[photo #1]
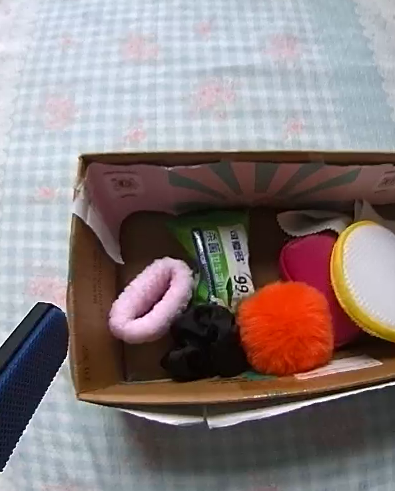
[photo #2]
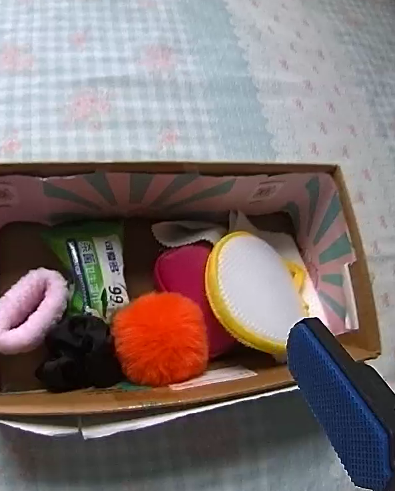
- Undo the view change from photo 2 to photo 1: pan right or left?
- right
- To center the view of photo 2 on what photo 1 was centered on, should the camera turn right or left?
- left
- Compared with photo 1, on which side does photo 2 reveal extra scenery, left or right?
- right
